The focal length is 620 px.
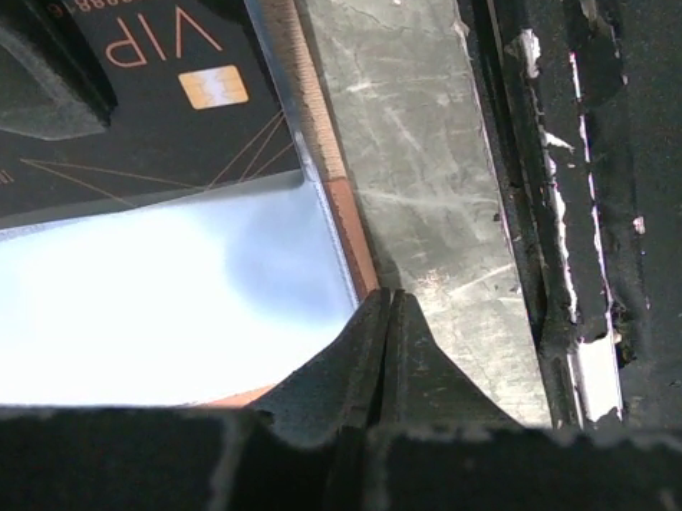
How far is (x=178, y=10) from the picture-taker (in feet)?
0.359

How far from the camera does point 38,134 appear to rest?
11.9 centimetres

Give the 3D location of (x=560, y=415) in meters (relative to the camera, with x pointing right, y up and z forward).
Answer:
(0.064, -0.047, 0.175)

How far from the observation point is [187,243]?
0.148m

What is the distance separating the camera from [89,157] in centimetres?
13.2

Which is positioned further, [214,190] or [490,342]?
[490,342]

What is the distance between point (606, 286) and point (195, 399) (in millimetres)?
111

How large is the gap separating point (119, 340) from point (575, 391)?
122 mm

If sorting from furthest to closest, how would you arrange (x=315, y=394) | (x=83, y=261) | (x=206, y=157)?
1. (x=83, y=261)
2. (x=206, y=157)
3. (x=315, y=394)

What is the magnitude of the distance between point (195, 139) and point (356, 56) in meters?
0.037

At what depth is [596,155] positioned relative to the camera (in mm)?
134

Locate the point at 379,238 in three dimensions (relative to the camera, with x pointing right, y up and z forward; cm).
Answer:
(1.0, 0.4, 14.9)

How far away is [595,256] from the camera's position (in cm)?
14.7

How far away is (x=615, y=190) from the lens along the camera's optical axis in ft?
0.452

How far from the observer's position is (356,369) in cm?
9.5

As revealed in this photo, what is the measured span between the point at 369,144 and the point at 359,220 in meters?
0.019

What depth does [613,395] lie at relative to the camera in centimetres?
16.8

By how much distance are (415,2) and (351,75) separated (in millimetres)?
20

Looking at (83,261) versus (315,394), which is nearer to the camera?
(315,394)

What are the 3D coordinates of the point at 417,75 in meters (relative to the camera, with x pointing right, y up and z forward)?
(0.016, 0.038, 0.129)

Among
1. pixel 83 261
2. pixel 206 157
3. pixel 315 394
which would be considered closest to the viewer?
pixel 315 394

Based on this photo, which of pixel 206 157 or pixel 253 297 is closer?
pixel 206 157
